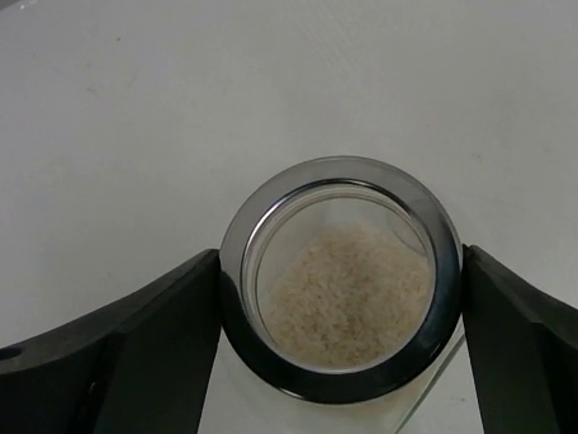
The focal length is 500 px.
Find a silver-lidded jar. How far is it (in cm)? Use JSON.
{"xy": [342, 253], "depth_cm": 22.2}
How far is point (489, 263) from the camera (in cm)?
12.6
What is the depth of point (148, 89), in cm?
28.3
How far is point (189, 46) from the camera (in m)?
0.291
